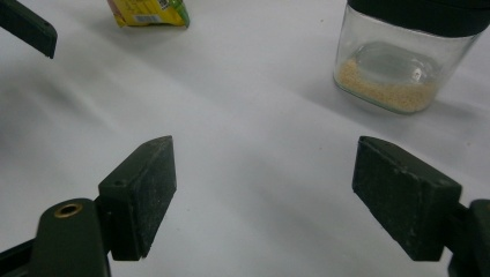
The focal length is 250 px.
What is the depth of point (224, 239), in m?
0.154
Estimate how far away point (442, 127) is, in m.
0.169
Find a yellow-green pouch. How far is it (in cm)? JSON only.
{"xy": [149, 13], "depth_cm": 26.7}
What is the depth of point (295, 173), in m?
0.169
